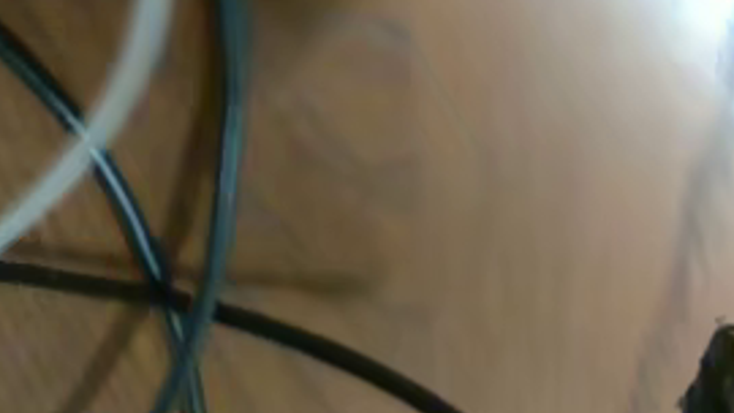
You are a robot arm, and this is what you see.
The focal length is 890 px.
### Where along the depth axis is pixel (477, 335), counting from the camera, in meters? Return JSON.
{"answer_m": 0.185}

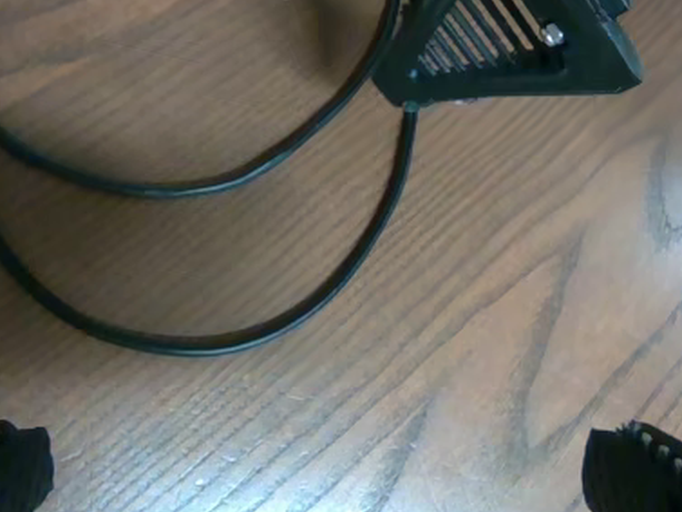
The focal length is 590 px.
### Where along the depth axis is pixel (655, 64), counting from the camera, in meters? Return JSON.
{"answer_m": 0.326}

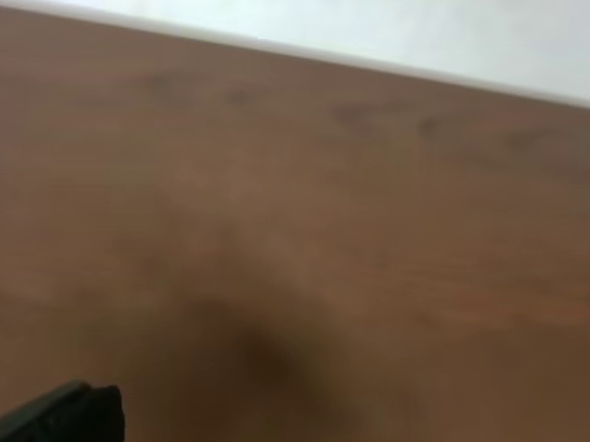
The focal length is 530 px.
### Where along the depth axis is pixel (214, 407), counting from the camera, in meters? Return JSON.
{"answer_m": 0.347}

